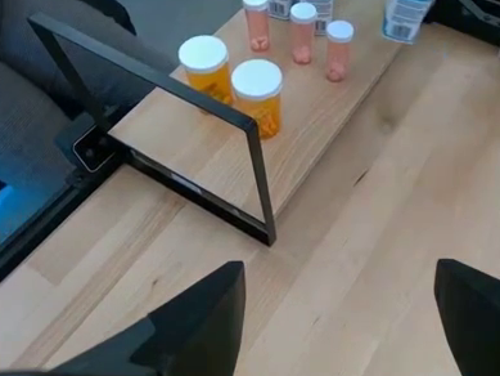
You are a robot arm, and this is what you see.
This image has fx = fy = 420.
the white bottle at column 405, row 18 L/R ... right
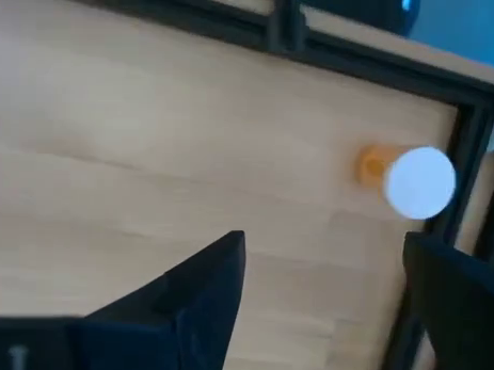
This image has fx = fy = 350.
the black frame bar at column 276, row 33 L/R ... left
